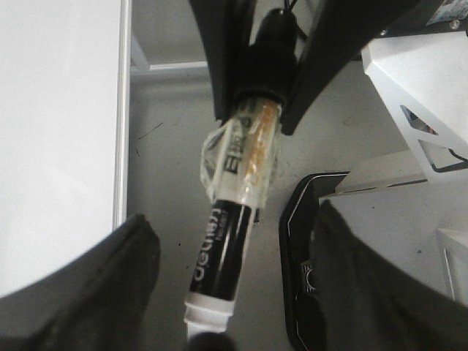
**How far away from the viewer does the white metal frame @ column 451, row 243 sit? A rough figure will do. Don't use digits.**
Eighteen inches

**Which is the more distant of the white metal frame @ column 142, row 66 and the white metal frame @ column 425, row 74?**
The white metal frame @ column 142, row 66

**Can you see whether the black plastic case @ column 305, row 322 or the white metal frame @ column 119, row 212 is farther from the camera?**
The black plastic case

